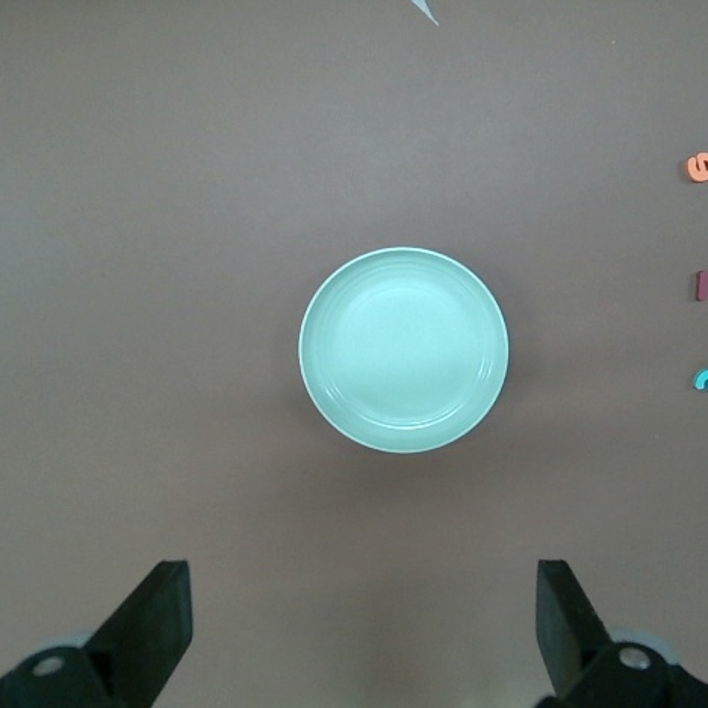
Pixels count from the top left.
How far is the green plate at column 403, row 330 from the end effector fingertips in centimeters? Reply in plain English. Looks like 41.2 centimetres.
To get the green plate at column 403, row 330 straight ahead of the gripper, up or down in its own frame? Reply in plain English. Go up.
